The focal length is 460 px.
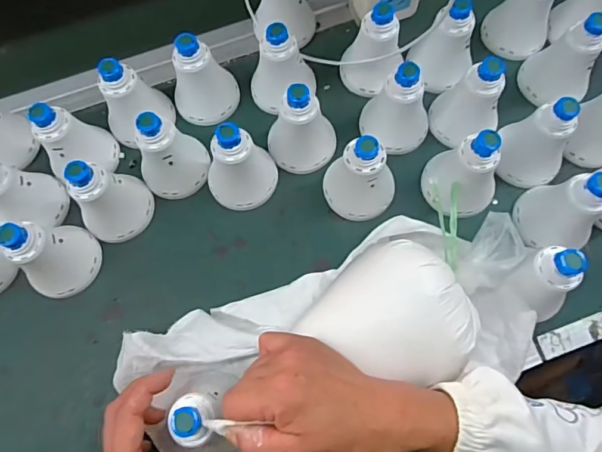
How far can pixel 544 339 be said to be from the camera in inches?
15.17

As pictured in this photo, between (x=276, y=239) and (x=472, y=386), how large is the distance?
0.671 feet

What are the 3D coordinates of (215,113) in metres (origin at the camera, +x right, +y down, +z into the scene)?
(-0.085, -0.112, 0.457)

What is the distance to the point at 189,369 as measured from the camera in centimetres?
38.1

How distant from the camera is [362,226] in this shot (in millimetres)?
417

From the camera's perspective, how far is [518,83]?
1.538 feet

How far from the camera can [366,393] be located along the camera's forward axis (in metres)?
0.273

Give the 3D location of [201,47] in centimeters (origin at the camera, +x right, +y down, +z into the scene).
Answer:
(-8.9, -15.9, 41.0)

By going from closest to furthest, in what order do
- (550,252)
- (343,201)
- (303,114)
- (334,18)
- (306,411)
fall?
1. (306,411)
2. (550,252)
3. (303,114)
4. (343,201)
5. (334,18)

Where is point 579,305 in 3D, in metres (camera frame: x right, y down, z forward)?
(0.234, 0.066, 0.387)

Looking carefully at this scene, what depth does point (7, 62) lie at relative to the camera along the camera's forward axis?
1.685 feet

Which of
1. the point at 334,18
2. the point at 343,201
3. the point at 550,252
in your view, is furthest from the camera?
the point at 334,18

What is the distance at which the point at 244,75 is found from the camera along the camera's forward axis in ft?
1.562

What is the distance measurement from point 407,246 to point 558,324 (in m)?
0.155

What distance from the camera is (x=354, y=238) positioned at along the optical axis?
414 mm

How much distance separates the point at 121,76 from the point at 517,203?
1.208ft

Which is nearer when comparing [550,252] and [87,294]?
[550,252]

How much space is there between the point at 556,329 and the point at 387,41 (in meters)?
0.289

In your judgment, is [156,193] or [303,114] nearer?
[303,114]

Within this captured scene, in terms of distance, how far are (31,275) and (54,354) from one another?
0.071 meters

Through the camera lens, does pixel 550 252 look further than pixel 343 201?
No

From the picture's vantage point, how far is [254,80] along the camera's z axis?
0.464 metres

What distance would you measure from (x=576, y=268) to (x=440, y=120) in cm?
18.2
